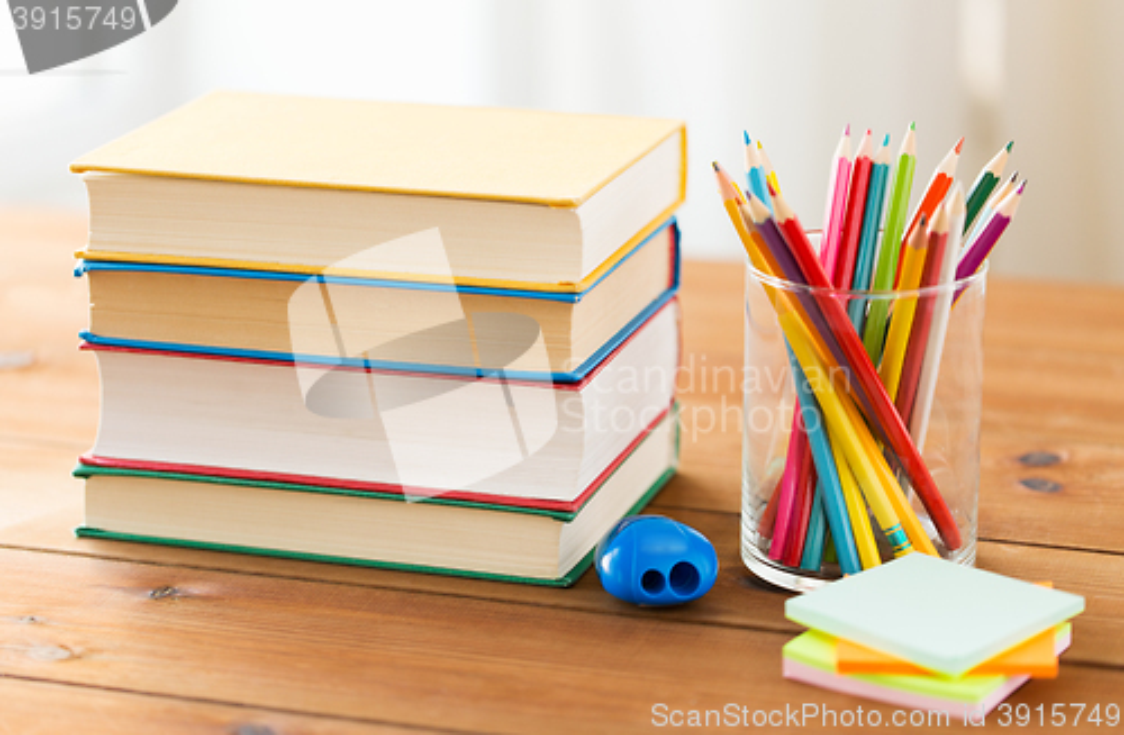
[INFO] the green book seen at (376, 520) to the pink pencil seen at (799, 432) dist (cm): 17.7
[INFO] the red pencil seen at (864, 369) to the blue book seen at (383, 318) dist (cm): 19.0
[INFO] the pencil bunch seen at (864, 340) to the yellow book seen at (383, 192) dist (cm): 19.4
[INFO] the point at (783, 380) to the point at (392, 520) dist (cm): 16.9
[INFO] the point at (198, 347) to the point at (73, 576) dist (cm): 10.5
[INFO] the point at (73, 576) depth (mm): 825
